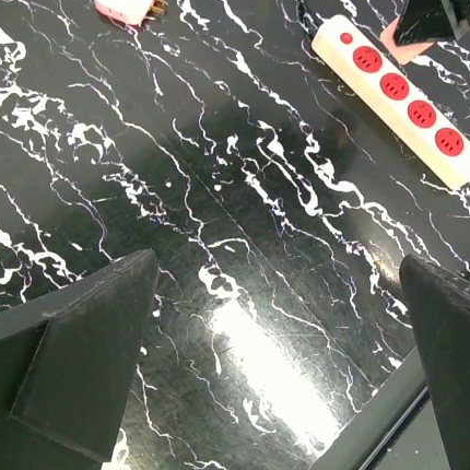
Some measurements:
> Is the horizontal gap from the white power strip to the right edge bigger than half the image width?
No.
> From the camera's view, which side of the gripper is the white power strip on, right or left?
Right.
